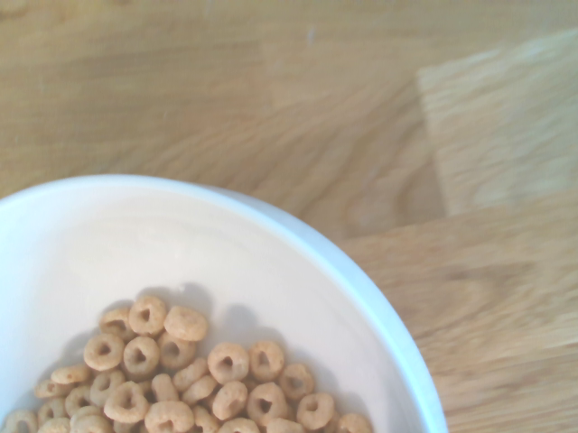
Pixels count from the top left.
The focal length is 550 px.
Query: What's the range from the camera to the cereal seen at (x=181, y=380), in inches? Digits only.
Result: 7.2
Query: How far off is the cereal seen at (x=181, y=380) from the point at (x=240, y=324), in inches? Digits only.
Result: 1.0
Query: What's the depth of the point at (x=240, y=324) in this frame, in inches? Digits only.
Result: 7.3
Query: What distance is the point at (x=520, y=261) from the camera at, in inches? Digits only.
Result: 7.2
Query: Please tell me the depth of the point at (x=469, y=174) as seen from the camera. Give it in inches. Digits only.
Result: 7.2
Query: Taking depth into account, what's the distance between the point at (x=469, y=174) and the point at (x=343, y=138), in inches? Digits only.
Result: 1.7
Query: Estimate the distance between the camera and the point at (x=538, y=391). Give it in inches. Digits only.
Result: 7.1
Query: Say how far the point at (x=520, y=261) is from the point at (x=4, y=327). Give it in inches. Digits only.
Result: 6.7
